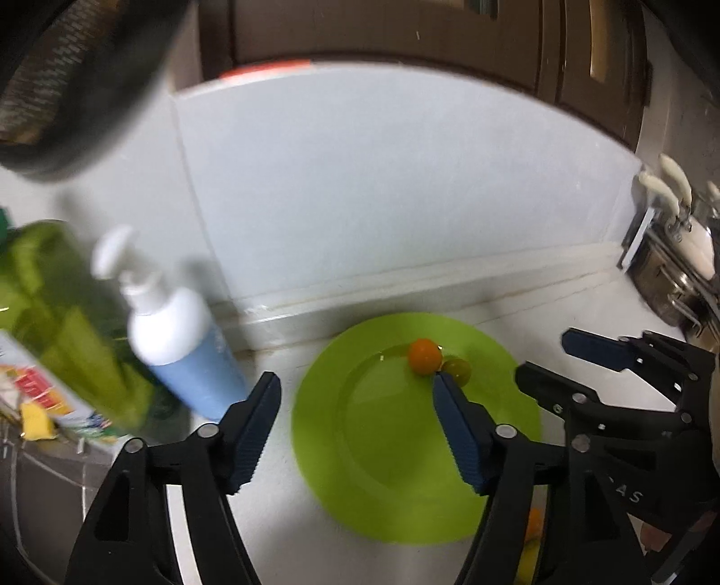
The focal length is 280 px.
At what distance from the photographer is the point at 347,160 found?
183mm

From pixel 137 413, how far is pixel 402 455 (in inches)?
8.23

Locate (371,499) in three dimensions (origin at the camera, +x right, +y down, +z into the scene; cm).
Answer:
(1.1, 14.4, 17.0)

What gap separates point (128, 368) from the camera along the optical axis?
0.459 ft

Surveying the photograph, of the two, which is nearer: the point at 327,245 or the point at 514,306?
the point at 327,245

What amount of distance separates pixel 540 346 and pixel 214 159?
0.37m

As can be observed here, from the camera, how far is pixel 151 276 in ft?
0.41

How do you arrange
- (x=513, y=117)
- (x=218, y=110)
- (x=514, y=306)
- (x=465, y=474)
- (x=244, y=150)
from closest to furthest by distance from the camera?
(x=465, y=474) → (x=218, y=110) → (x=244, y=150) → (x=513, y=117) → (x=514, y=306)

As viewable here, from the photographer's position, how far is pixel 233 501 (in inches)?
6.68

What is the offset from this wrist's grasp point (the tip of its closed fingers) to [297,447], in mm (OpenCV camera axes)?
(-45, 75, 61)

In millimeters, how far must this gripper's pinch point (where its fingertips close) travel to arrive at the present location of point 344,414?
112

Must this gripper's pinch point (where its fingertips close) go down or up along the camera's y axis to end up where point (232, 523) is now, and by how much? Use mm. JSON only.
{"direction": "down", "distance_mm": 17}

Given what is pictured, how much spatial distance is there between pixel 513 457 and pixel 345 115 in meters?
0.20

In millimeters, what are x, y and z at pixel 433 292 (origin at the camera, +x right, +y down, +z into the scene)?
(83, -14, 289)

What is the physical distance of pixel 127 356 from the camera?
0.14 meters

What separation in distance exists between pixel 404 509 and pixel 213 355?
17.7cm

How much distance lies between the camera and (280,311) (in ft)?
0.84

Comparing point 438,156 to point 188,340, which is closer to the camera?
point 188,340

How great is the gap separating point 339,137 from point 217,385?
19.7 cm

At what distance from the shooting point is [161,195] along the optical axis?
153 millimetres

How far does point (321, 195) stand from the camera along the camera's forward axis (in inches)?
7.76

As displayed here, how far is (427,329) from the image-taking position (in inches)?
10.94

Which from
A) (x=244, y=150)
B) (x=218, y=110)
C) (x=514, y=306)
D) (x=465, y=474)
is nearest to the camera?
(x=465, y=474)

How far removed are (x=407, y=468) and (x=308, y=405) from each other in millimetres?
97

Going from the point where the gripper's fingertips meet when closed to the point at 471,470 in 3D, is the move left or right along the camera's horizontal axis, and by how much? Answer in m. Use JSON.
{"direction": "right", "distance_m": 0.035}

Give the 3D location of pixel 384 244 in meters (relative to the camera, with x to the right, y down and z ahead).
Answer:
(0.025, -0.056, 0.247)

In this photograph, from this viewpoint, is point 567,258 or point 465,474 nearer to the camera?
point 465,474
